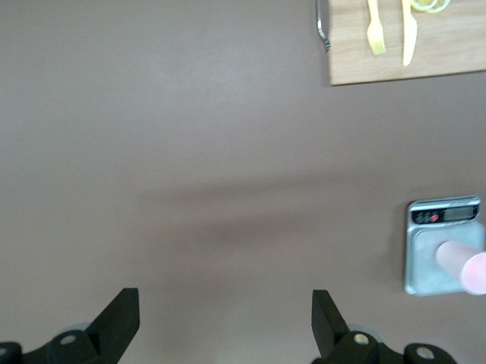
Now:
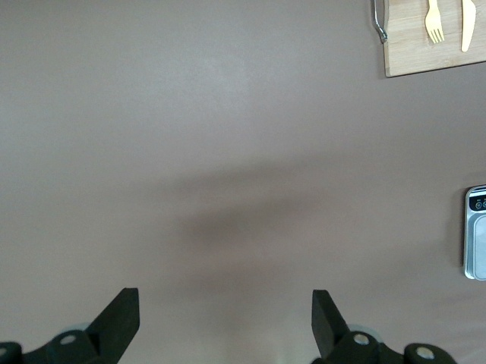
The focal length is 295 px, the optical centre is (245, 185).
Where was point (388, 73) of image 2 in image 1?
[331, 82]
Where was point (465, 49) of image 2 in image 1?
[406, 63]
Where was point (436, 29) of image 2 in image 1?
[378, 42]
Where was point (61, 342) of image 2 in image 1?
on the gripper
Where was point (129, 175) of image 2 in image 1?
[66, 167]
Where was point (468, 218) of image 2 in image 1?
[410, 232]
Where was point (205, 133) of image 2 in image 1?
[145, 129]
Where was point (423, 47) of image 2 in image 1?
[365, 58]
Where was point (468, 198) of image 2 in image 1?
[410, 212]
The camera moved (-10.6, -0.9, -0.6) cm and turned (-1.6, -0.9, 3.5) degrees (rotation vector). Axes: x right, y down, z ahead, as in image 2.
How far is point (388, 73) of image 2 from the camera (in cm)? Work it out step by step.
In image 1: (331, 82)
Lens distortion: small
Without the rotation = (331, 82) rotated by (1.6, 0.9, -3.5) degrees = (330, 67)
Disparity in x = 330 - 388 = -58 px
Pixels from centre = 330 - 245 = 85 px
Depth = (focal length · move right - pixels from centre · move ahead) / disparity = (295 · (-10.6) - 85 · (-0.6)) / (-58) = (-3127 - (-51)) / (-58) = -3076 / (-58) = 53.0 cm
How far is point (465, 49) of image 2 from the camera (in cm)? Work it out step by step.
In image 1: (406, 63)
Lens distortion: small
Without the rotation = (406, 63) rotated by (1.6, 0.9, -3.5) degrees = (406, 42)
Disparity in x = 406 - 465 = -59 px
Pixels from centre = 406 - 245 = 161 px
Depth = (focal length · move right - pixels from centre · move ahead) / disparity = (295 · (-10.6) - 161 · (-0.6)) / (-59) = (-3127 - (-96.6)) / (-59) = -3030.4 / (-59) = 51.4 cm
